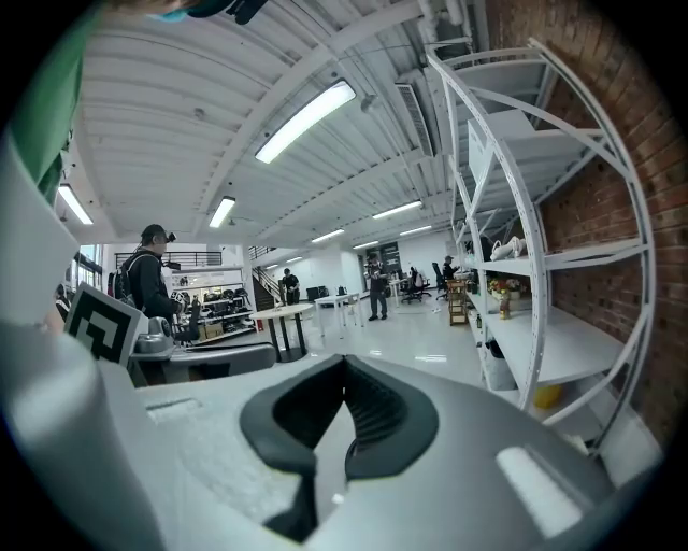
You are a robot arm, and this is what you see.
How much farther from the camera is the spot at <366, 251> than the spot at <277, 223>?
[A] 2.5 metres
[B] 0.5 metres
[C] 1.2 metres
C
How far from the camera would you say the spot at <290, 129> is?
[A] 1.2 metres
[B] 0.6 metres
A
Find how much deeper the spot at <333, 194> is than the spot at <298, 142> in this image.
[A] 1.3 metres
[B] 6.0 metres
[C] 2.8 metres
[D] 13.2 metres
A
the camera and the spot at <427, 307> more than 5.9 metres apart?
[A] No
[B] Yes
A
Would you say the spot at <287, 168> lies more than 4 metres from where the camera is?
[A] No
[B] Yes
A
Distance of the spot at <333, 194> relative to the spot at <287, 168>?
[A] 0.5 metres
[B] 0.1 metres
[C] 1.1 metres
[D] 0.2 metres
C
